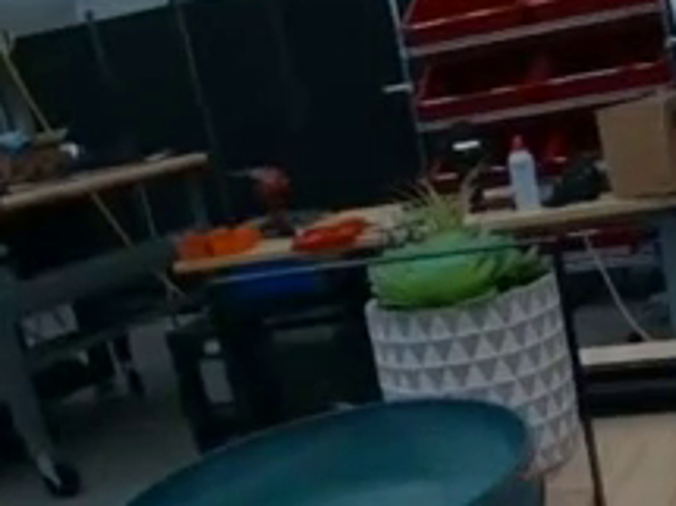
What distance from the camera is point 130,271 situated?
402.6 centimetres

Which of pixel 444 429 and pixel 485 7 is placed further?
pixel 485 7

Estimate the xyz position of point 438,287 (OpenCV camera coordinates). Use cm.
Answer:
(6.3, 2.1, 63.3)

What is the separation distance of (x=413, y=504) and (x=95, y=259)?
12.157ft

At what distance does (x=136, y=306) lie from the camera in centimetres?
416.9

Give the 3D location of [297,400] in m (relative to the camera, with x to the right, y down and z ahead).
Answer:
(-0.111, 0.435, 3.059)

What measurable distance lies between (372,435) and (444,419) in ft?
0.143

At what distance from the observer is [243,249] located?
3.304 meters

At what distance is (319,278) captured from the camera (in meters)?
3.031

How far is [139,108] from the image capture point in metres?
4.599

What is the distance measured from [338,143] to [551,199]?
1.440 metres

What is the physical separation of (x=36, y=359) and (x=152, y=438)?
0.480 m

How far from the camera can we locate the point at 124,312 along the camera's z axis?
412.3 centimetres

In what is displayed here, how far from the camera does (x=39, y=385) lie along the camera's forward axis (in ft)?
12.624

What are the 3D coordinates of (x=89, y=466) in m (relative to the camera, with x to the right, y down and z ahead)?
(-0.839, 0.750, 3.752)

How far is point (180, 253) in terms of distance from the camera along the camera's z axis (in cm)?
348.1

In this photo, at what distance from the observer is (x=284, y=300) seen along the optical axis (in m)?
3.084

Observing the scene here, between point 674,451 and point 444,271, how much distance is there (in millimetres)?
187

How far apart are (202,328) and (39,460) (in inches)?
30.82

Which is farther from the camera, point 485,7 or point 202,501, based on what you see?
point 485,7
